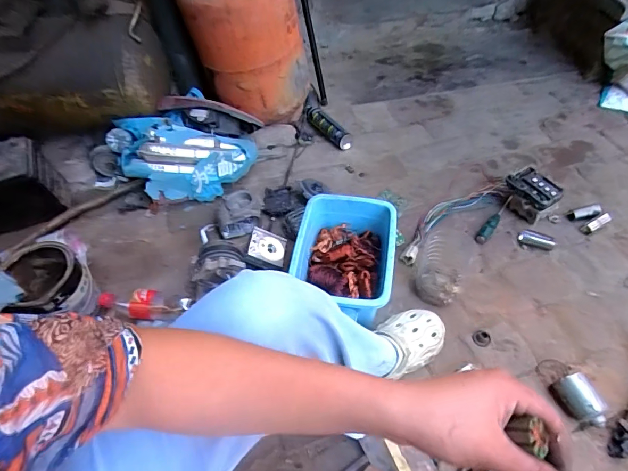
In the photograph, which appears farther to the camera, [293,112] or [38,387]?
[293,112]

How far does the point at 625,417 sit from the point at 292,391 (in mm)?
734

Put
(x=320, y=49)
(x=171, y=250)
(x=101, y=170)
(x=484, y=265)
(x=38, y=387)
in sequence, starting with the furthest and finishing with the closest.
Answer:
(x=320, y=49) > (x=101, y=170) > (x=171, y=250) > (x=484, y=265) > (x=38, y=387)

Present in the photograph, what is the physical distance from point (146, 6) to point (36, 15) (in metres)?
0.277

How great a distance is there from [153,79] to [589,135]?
1.236 m

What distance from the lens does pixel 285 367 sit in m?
0.298

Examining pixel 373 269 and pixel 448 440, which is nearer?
pixel 448 440

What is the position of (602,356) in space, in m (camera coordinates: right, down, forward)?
(0.559, 0.235, 0.768)

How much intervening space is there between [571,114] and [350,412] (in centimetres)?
130.8

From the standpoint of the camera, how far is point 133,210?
1088 millimetres

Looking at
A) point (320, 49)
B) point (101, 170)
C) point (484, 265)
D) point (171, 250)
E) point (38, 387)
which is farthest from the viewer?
point (320, 49)

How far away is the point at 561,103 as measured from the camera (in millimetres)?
1252

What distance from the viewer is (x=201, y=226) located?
3.520ft

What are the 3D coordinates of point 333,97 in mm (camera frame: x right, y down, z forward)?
(70, -479, 1380)

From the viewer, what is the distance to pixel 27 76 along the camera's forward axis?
0.967 metres

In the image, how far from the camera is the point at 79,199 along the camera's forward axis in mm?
1140

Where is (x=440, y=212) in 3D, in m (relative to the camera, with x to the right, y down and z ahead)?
(0.327, -0.060, 1.020)

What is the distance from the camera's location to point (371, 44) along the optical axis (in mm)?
1467

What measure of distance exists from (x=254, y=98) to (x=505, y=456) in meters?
1.094

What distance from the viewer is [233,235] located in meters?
1.020

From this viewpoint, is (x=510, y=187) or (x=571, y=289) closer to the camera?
(x=571, y=289)

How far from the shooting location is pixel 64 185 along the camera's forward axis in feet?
3.721

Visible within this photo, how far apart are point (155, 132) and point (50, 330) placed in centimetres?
90.9
